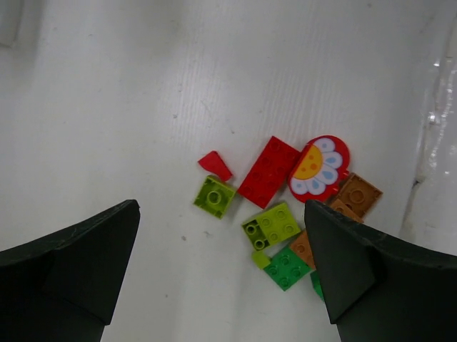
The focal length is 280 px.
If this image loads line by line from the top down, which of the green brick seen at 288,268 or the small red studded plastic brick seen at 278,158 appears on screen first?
the small red studded plastic brick
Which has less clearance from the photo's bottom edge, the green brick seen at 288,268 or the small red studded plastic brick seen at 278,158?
the green brick
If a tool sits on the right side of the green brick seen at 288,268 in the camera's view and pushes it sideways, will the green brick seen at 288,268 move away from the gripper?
no
